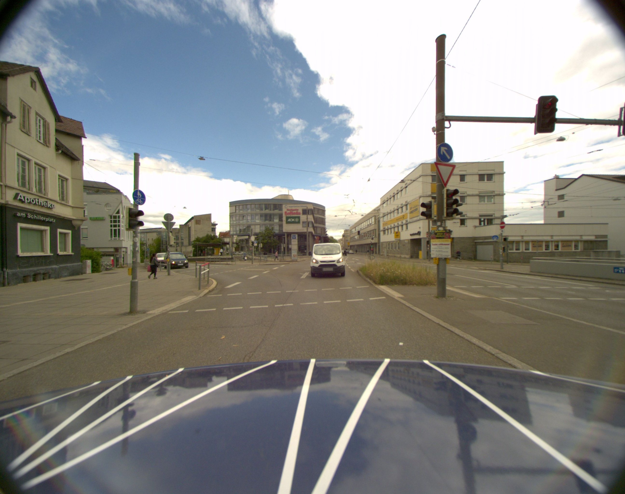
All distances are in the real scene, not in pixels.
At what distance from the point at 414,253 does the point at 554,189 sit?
30.1 metres

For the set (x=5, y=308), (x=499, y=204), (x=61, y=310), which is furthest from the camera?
(x=499, y=204)

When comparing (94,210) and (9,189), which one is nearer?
(9,189)

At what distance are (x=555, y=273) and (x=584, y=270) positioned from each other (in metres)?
1.40

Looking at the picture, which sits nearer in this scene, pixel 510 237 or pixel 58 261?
pixel 58 261

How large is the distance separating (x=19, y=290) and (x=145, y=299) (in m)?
8.78

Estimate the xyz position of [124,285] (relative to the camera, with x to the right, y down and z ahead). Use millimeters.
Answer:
(-10399, 1967, 12030)

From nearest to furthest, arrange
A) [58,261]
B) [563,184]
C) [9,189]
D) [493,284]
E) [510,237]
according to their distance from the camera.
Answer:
1. [493,284]
2. [9,189]
3. [58,261]
4. [510,237]
5. [563,184]

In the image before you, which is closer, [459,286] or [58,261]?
[459,286]

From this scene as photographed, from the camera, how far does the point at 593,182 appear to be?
3580cm

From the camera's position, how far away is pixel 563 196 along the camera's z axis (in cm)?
3995

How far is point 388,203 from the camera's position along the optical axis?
5186 centimetres

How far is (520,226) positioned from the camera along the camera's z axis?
3000 cm

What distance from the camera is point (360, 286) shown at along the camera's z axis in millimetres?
9398

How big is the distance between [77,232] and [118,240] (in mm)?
15129

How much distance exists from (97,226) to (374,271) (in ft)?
126

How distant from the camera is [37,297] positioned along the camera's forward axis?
8.93m

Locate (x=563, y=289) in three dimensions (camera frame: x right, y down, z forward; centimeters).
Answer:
(1027, 164, 901)

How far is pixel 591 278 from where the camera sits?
12.0m

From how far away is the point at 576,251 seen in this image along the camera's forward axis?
1203 inches

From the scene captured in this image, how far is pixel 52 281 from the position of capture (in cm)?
1410

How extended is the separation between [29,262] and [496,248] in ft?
147

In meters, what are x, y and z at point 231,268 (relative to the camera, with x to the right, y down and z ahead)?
(-8.19, 1.87, 21.94)
